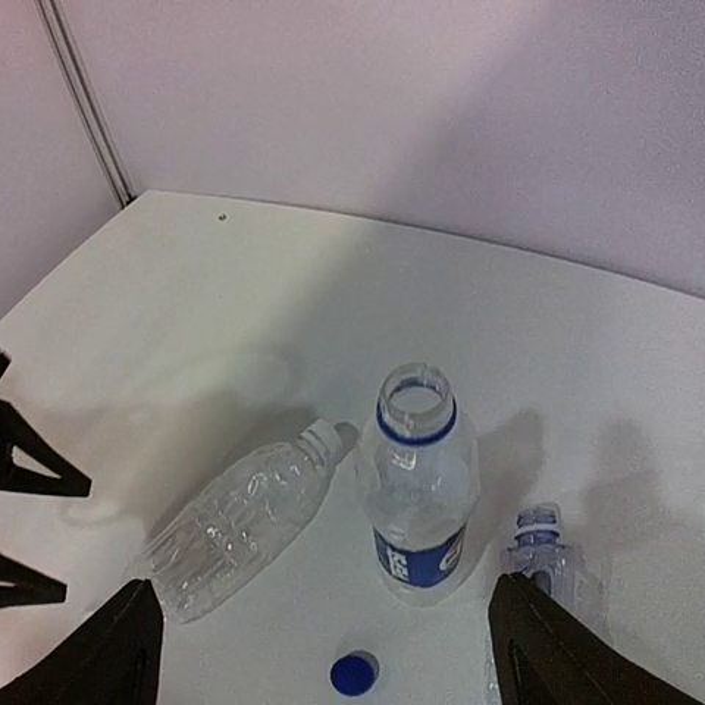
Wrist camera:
Q: How far are the pincers' tips from the blue cap seen at (354,671)? [cm] Digits only.
A: 26.6
Q: How far are the pincers' tips from the bottle seen at (250,513)? [cm] Digits only.
A: 28.0
